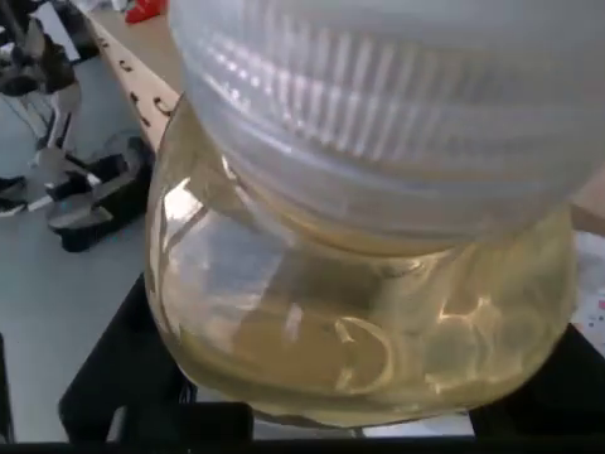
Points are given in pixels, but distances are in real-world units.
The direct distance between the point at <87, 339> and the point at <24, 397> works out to 27.6 centimeters.
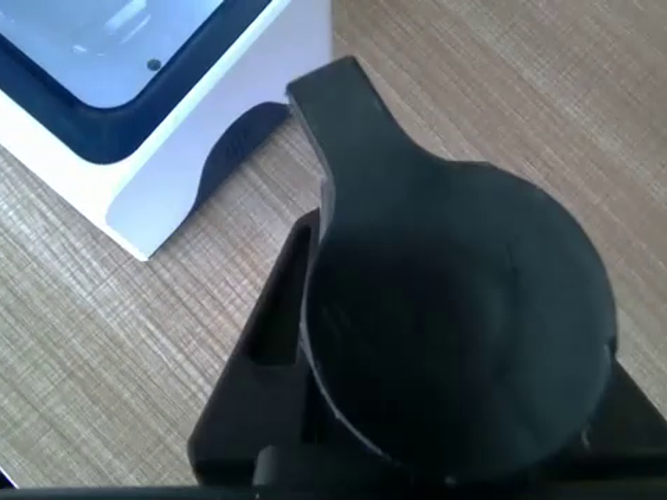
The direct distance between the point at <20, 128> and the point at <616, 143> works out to 22.0 centimeters.
